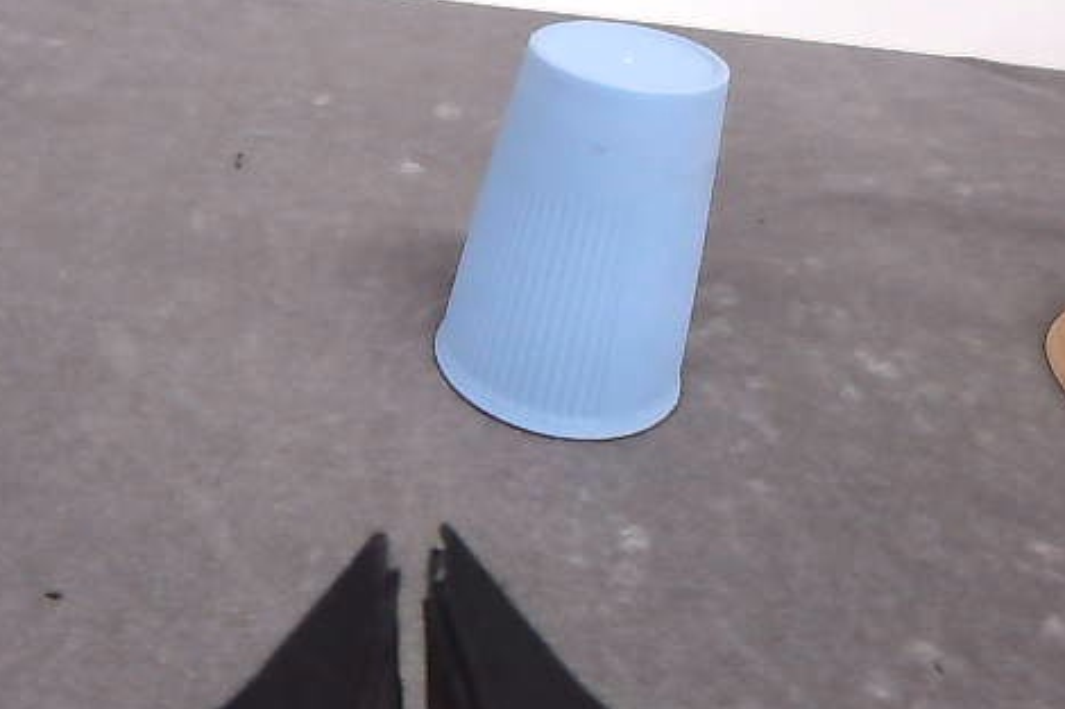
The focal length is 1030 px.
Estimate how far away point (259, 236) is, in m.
0.40
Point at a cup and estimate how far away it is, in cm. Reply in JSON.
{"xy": [567, 320], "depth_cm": 30.3}
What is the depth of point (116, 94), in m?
0.50
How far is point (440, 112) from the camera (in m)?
0.53
